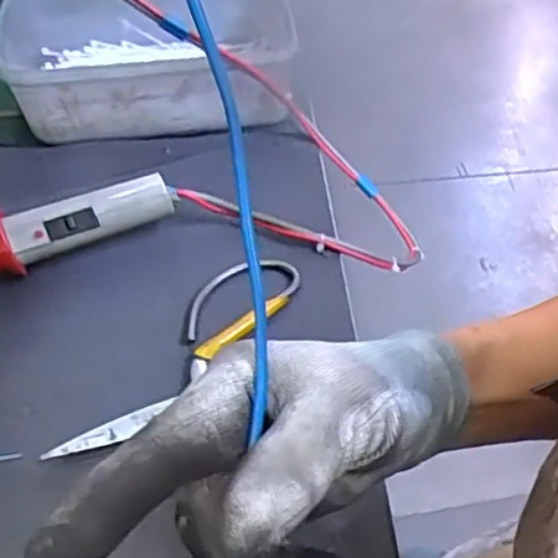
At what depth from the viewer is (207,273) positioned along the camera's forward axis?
0.487 metres

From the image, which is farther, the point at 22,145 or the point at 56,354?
the point at 22,145

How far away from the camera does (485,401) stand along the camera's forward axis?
30.7 cm

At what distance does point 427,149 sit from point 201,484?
1.626 meters

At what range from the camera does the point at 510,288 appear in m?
1.462

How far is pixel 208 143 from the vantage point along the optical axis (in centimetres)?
59.9

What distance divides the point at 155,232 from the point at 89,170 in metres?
0.094

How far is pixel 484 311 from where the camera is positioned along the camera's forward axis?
1424 mm

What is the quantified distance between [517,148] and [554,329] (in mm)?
1590

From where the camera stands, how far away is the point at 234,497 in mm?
214

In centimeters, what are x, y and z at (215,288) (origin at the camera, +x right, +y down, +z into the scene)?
(-4.0, 0.7, 48.0)

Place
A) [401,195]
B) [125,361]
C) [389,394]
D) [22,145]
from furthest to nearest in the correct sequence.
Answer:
[401,195], [22,145], [125,361], [389,394]

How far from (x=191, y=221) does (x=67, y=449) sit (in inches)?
7.82

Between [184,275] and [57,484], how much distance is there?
0.161m

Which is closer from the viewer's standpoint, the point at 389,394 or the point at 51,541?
the point at 51,541

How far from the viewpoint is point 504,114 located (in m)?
1.868

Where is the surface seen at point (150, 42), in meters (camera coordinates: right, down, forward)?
(-0.112, -0.211, 0.687)

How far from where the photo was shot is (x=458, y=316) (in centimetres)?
141.7

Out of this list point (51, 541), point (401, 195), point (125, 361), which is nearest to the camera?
point (51, 541)

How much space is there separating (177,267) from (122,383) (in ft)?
0.327

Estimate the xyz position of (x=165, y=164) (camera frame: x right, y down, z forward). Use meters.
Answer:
(-0.086, -0.088, 0.586)

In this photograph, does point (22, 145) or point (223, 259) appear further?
point (22, 145)

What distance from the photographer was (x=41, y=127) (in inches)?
23.54
